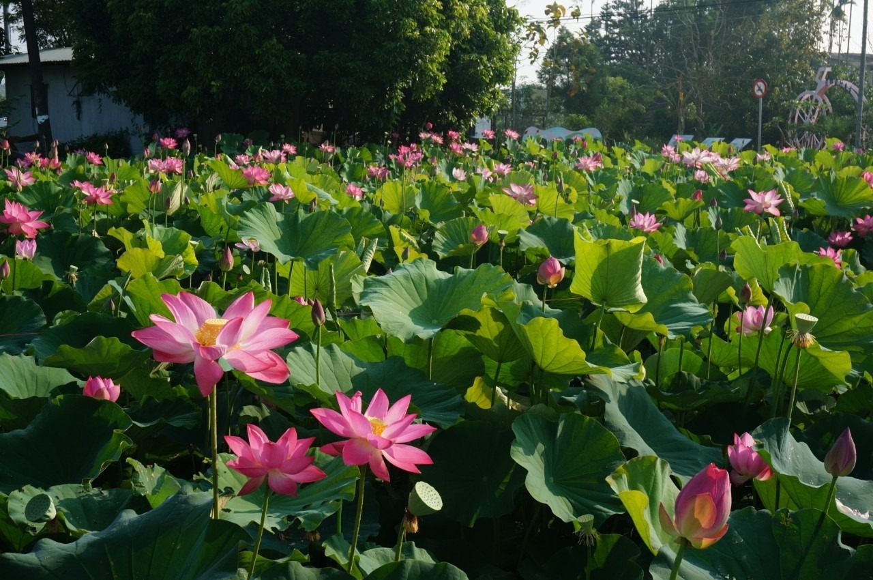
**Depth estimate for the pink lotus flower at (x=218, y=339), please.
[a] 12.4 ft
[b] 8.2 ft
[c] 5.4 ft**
c

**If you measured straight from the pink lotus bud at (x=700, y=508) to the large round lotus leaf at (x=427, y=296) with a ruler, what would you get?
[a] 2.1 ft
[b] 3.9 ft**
b

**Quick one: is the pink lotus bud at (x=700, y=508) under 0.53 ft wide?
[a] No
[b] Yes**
b

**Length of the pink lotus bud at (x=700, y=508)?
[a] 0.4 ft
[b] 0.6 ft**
a

